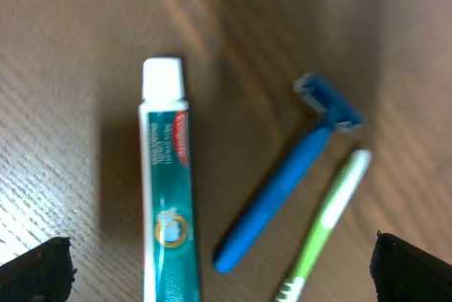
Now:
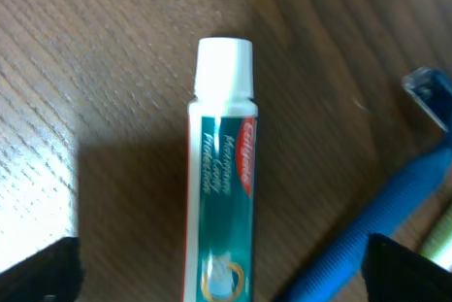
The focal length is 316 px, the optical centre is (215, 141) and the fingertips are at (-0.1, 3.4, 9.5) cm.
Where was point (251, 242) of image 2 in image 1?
[192, 201]
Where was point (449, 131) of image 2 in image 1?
[325, 115]
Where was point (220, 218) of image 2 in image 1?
[167, 182]
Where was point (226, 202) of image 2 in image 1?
[170, 171]
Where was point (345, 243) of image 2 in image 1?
[261, 198]
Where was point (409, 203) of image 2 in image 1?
[301, 166]
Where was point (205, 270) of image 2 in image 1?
[158, 221]
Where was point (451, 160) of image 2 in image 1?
[328, 135]
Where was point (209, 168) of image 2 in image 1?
[156, 147]
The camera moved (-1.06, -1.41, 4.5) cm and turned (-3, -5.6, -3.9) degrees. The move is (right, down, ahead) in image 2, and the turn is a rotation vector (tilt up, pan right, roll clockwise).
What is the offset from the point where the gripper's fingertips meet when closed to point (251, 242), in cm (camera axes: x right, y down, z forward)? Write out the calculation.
Match in image 1: (192, 201)
Lens distortion: small
With the camera's turn undone = (192, 201) rotated by (3, 5.6, 3.9) degrees = (220, 183)
Disparity in y = 183 - 242 = -59 px
Pixels from centre = 183 - 141 = 42 px
Depth = (focal length · move down - pixels from centre · move ahead) / disparity = (316 · (-1.41) - 42 · 4.5) / (-59) = (-445.56 - 189) / (-59) = -634.56 / (-59) = 10.8 cm
Right of the camera = (x - centre x) · depth / focal length = (251 - 215) · 10.8 / 316 = 1.2 cm
Down from the camera = (y - centre y) · depth / focal length = (242 - 141) · 10.8 / 316 = 3.5 cm
From the fingertips = (right, down, depth) - fingertips = (1.2, 3.5, 10.8) - (-0.1, 3.4, 9.5) = (1.3, 0.1, 1.3) cm
Would closing now pinch that exact spot? maybe
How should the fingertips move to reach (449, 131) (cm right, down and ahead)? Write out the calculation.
Match in image 1: (325, 115)
Lens distortion: small
With the camera's turn undone = (325, 115) rotated by (3, 5.6, 3.9) degrees = (364, 106)
Disparity in x = 364 - 449 = -85 px
Pixels from centre = 364 - 215 = 149 px
Depth = (focal length · move right - pixels from centre · move ahead) / disparity = (316 · (-1.06) - 149 · 4.5) / (-85) = (-334.96 - 670.5) / (-85) = -1005.46 / (-85) = 11.8 cm
Right of the camera = (x - centre x) · depth / focal length = (449 - 215) · 11.8 / 316 = 8.7 cm
Down from the camera = (y - centre y) · depth / focal length = (131 - 141) · 11.8 / 316 = -0.4 cm
From the fingertips = (right, down, depth) - fingertips = (8.7, -0.4, 11.8) - (-0.1, 3.4, 9.5) = (8.8, -3.8, 2.3) cm
Would closing now pinch that exact spot? no
